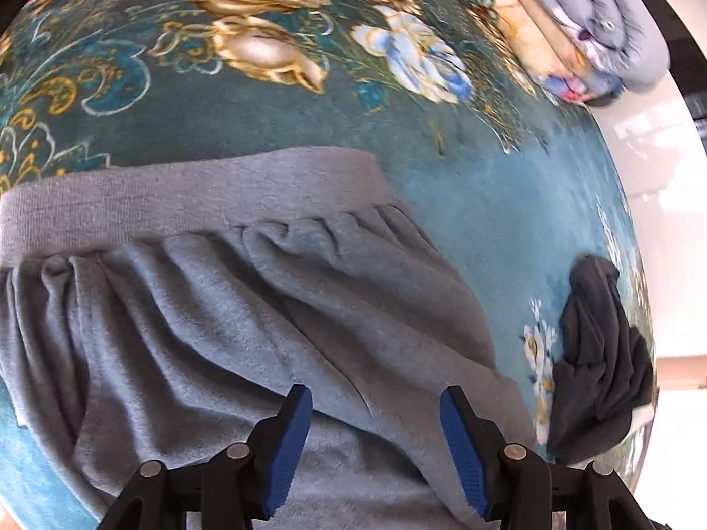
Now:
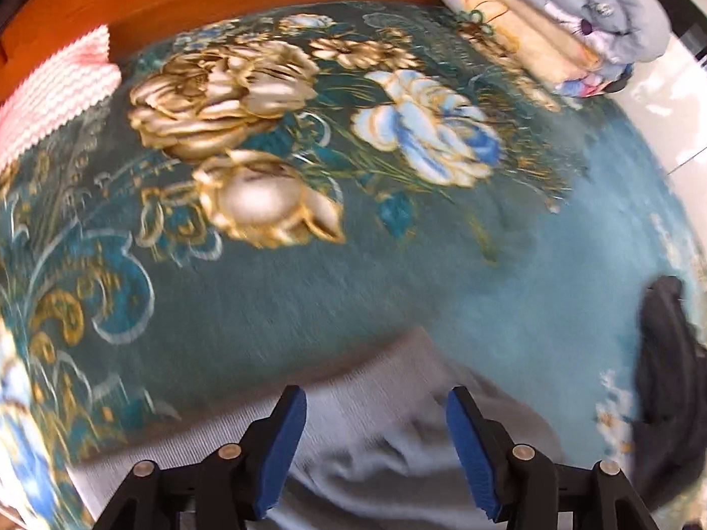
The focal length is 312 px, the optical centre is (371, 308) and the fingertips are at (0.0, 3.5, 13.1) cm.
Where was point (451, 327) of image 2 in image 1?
[398, 185]
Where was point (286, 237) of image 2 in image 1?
[275, 77]
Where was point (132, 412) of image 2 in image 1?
[85, 171]
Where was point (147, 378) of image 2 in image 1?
[114, 144]
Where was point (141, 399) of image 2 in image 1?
[100, 158]
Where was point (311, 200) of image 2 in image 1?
[303, 63]
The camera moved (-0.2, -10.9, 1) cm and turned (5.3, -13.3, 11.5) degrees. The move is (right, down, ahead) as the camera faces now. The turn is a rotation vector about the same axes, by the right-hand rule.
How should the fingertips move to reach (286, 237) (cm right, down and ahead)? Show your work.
In image 1: (275, 77)
Lens distortion: too large to triangulate
Depth by eye ≈ 22.8 cm
Right of the camera ≈ -6.5 cm
Down from the camera ≈ -5.5 cm
From the fingertips = (right, down, depth) − fingertips = (-6.5, -5.5, 22.8) − (0.0, 3.5, 13.1) = (-6.5, -9.0, 9.7) cm
Is that point where the fingertips would close? no
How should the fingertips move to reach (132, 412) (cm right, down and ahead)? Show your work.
In image 1: (85, 171)
Lens distortion: too large to triangulate
Depth by eye ≈ 15.4 cm
Right of the camera ≈ -16.0 cm
Down from the camera ≈ 6.9 cm
From the fingertips = (right, down, depth) − fingertips = (-16.0, 6.9, 15.4) − (0.0, 3.5, 13.1) = (-16.0, 3.4, 2.3) cm
Is that point where the fingertips would close? no
